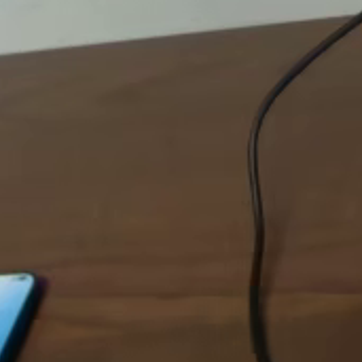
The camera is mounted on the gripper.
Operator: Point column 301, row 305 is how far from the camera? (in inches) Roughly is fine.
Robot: From the viewpoint of this photo, point column 301, row 305 is 13 in away.
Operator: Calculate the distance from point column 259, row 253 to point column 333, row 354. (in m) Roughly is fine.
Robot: Taking depth into account, point column 259, row 253 and point column 333, row 354 are 0.07 m apart.
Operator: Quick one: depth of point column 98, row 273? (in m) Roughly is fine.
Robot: From where the picture was taken, point column 98, row 273 is about 0.38 m away.
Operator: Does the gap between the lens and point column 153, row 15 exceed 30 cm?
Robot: Yes.
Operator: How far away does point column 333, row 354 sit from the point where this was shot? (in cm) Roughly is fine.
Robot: Looking through the camera, point column 333, row 354 is about 30 cm away.
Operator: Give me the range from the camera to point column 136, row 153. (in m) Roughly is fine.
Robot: From where the picture was taken, point column 136, row 153 is about 0.47 m away.
